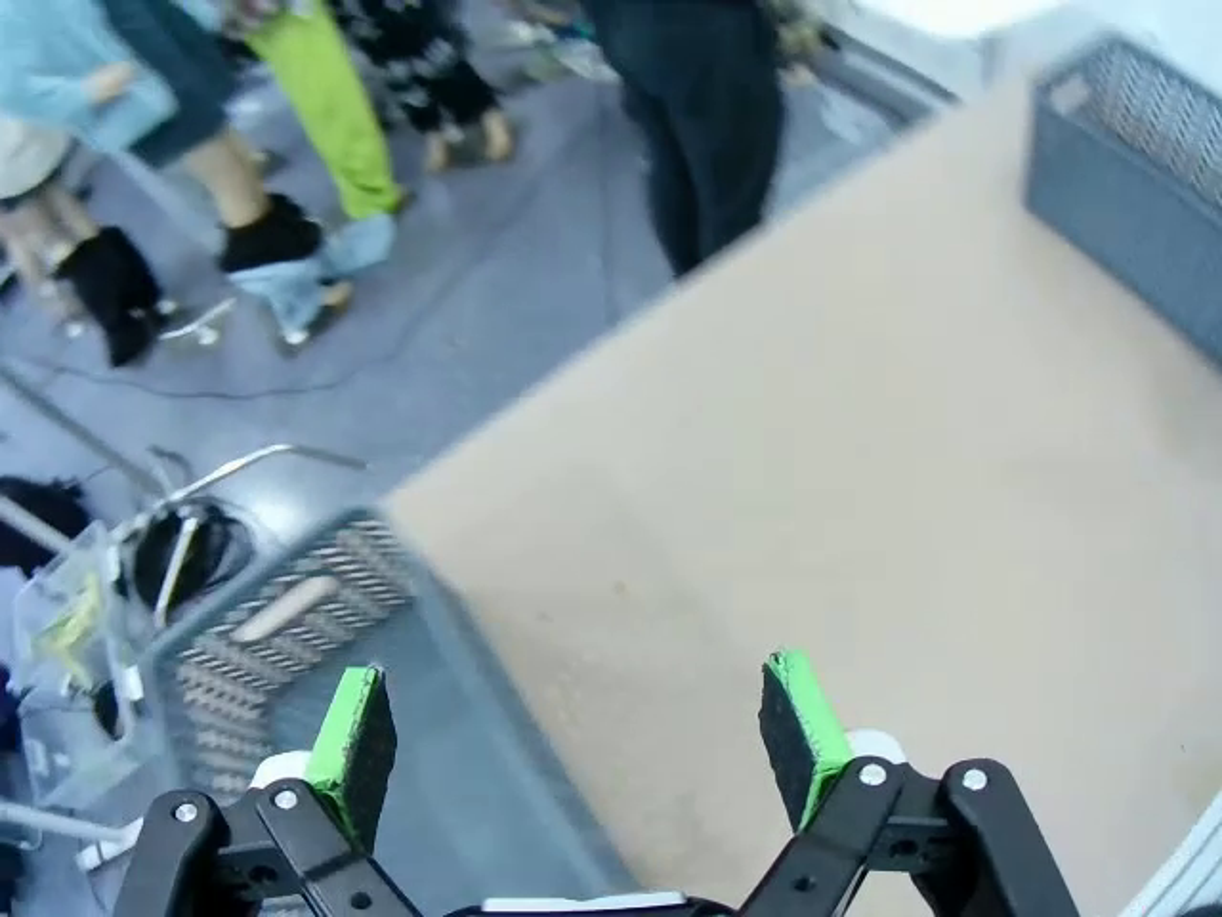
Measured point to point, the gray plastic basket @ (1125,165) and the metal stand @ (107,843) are 2332 millimeters apart.
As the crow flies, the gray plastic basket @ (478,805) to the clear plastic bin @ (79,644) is 1747 millimeters.
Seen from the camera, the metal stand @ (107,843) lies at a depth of 1284 millimeters.
